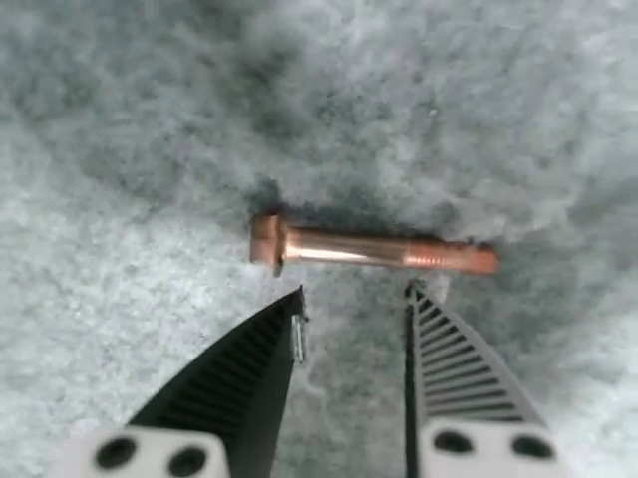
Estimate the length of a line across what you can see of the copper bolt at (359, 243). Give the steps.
Physical size ≈ 6.8 cm
Opposite edges: (250, 243), (472, 243)
Apparent size = 472 − 250 = 222 px
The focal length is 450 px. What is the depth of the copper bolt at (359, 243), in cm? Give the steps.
Distance from the camera = focal length × physical size / apparent size = 450 × 6.8 / 222 = 13.8 cm
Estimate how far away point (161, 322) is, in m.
0.146
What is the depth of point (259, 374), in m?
0.100
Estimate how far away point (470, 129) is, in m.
0.127
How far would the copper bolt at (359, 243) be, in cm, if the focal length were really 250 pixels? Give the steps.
Distance from the camera = focal length × physical size / apparent size = 250 × 6.8 / 222 = 7.7 cm
